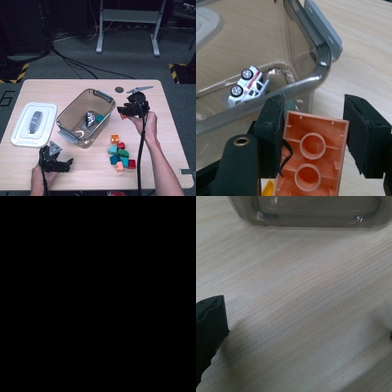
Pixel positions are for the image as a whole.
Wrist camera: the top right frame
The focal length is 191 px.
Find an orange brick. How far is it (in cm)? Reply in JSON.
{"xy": [311, 158], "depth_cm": 9.1}
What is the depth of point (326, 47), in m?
0.164
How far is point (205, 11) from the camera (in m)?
0.230
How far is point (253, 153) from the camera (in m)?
0.064
